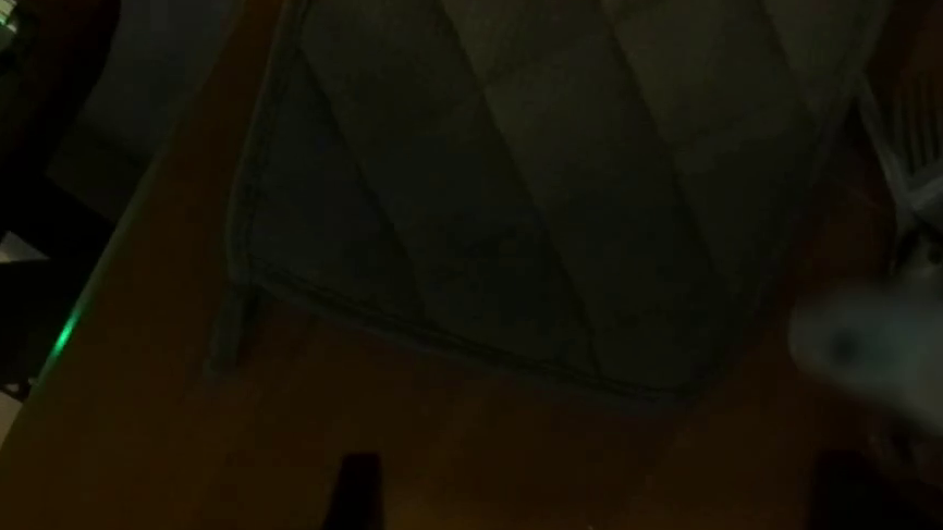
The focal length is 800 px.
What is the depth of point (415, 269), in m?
0.318
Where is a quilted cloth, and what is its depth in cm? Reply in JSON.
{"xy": [540, 140], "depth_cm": 31.0}
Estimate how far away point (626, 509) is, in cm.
33.8
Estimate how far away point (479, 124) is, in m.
0.308
